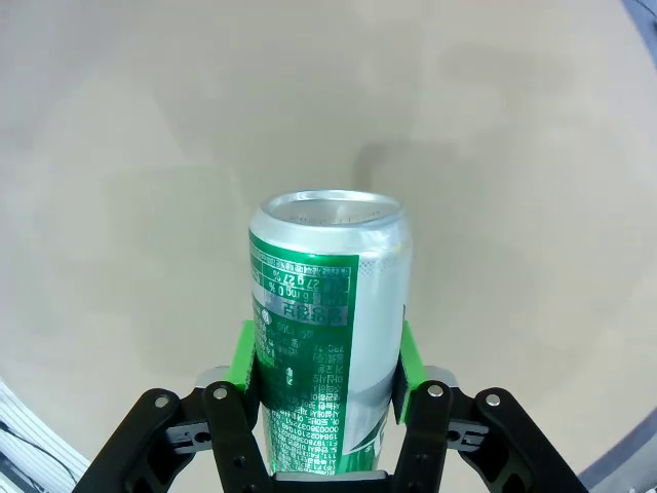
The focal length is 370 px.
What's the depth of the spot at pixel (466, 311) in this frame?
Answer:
22.4 cm.
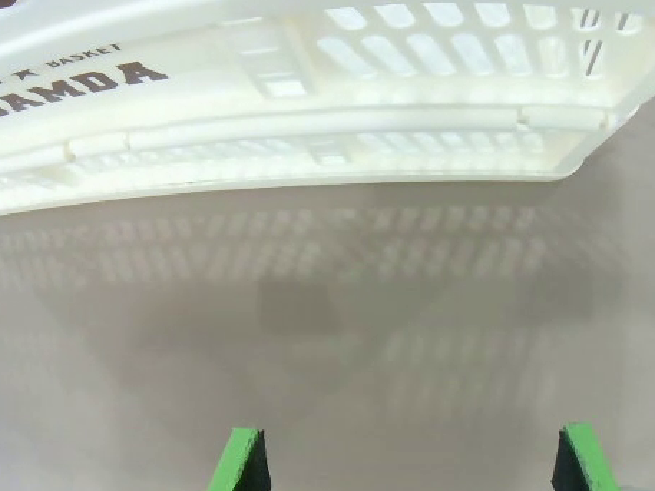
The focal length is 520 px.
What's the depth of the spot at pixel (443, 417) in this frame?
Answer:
23.0 cm.
